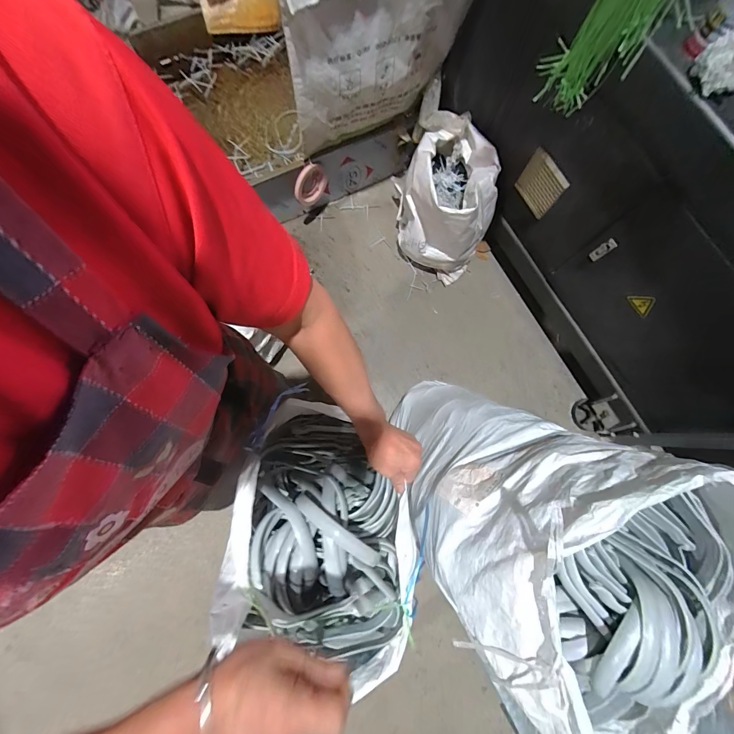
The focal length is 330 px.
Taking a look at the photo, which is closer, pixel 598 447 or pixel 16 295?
pixel 16 295

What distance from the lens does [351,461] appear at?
595 millimetres

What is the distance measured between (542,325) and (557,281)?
19.6cm

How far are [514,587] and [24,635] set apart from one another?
1612 millimetres

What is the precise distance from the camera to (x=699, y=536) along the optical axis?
44.3 cm

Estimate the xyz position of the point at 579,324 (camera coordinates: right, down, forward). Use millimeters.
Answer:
(759, -150, 1167)

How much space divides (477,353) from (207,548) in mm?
1203

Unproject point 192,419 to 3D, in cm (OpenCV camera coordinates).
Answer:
(-13.4, 4.0, 25.1)

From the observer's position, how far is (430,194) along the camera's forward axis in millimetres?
1021

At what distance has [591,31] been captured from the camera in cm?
61.3

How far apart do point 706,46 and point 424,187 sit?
24.36 inches

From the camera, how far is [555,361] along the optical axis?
1.303 meters

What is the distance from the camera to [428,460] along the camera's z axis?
30.08 inches

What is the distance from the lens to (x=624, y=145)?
75.3 centimetres

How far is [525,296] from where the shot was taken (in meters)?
1.303

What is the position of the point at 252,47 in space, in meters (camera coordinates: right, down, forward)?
(-0.488, -1.369, 1.397)

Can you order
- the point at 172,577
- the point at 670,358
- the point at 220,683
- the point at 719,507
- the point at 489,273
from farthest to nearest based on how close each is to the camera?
the point at 489,273
the point at 172,577
the point at 670,358
the point at 719,507
the point at 220,683

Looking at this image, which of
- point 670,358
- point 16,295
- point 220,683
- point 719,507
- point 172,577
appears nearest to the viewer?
point 16,295

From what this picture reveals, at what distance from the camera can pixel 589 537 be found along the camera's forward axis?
38.1cm

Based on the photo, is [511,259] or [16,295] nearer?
[16,295]

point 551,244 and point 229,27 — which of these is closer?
point 551,244

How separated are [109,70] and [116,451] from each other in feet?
0.621

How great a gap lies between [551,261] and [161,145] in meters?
1.265
